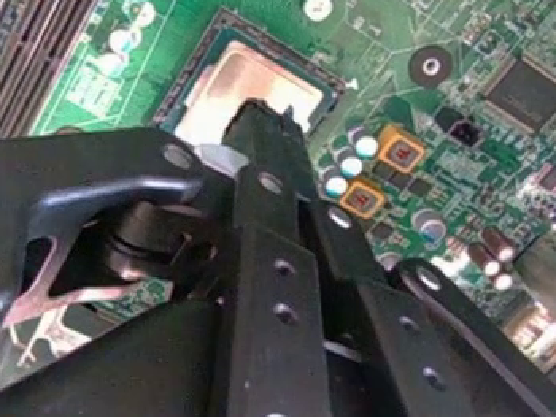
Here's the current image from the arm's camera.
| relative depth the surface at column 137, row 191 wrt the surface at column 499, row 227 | -4.4 in |
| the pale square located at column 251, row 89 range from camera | 6.9 in |
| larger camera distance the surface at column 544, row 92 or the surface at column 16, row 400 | The surface at column 544, row 92 |
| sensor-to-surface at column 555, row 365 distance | 6.8 in |
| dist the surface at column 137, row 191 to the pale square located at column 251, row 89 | 3.2 in |
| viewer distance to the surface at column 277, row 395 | 2.8 in |
